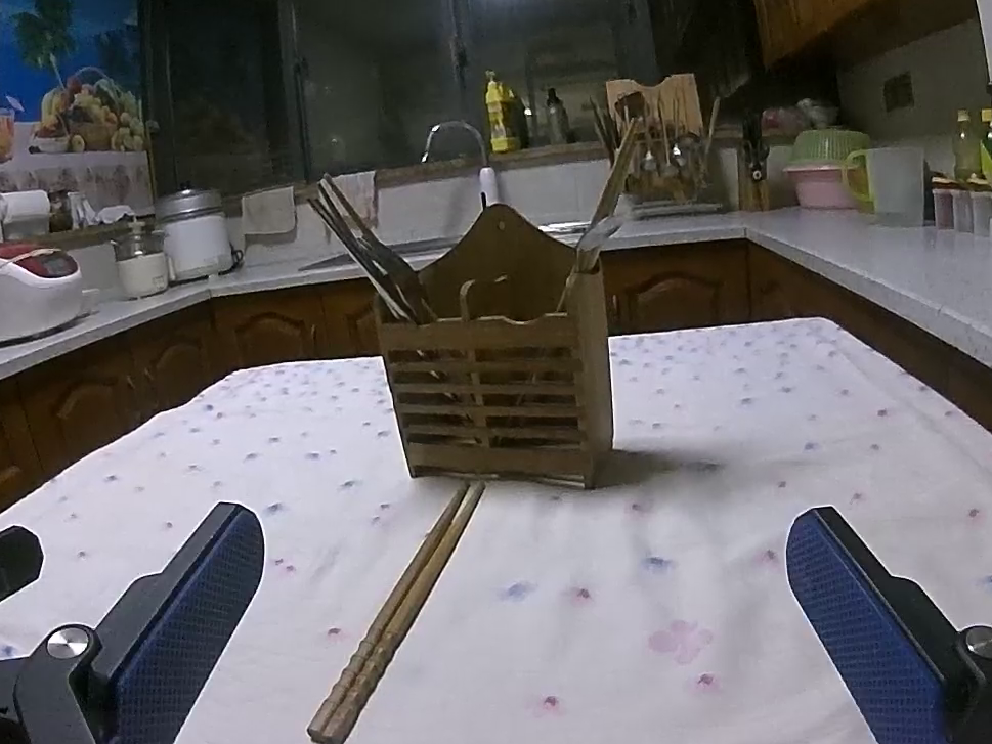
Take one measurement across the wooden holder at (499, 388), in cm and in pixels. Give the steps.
Actual size ≈ 18.6 cm
Edges: (485, 211), (501, 476)
Apparent size = √((501 − 485)² + (476 − 211)²) = 265 px
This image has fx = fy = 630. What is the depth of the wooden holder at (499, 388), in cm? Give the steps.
Depth = focal length × actual size / apparent size = 630 × 18.6 / 265 = 44.2 cm
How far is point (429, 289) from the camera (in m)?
0.469
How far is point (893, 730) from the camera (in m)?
0.062
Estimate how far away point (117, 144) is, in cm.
200.0
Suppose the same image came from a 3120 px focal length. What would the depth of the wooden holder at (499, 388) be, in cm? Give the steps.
Depth = focal length × actual size / apparent size = 3120 × 18.6 / 265 = 219.0 cm
